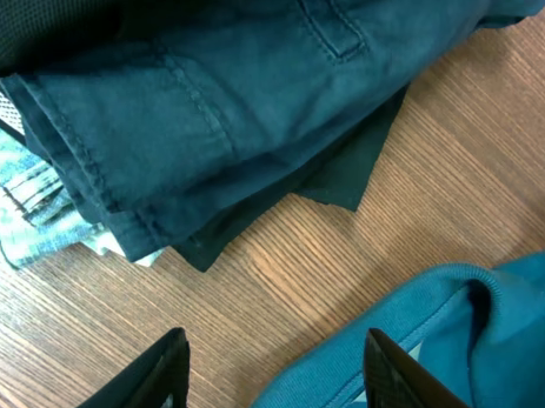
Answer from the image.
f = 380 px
| the blue fabric @ <531, 328> distance from fingertips | 6.8 inches |
